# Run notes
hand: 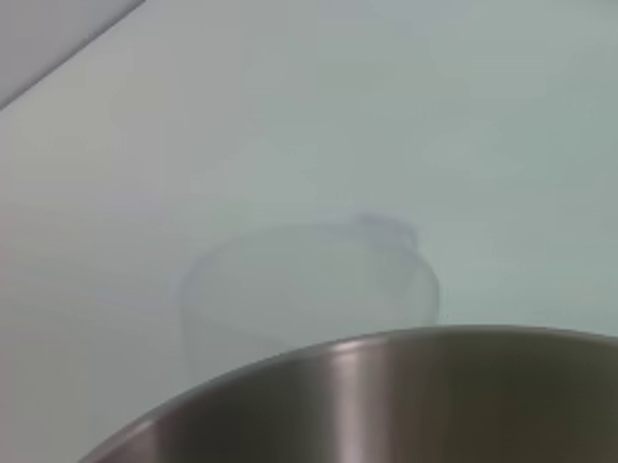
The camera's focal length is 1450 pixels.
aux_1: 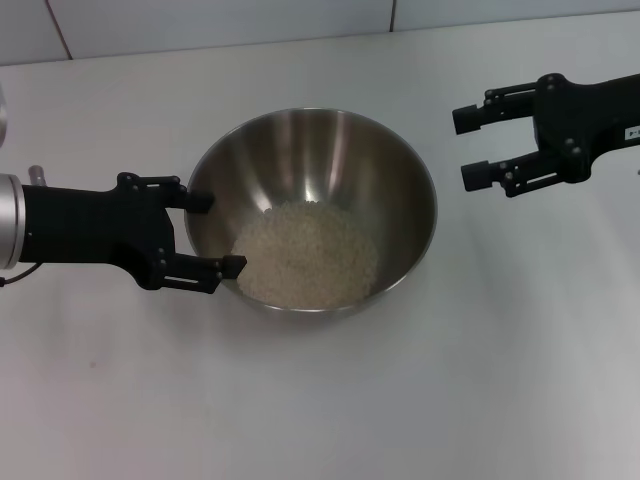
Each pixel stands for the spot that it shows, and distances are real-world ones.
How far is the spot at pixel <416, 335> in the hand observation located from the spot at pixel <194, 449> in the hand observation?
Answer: Around 0.064 m
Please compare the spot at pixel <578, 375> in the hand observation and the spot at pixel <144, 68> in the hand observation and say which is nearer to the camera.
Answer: The spot at pixel <578, 375> in the hand observation
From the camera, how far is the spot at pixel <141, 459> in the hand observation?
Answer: Around 0.336 m
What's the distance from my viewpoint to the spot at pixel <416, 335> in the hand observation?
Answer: Around 0.370 m
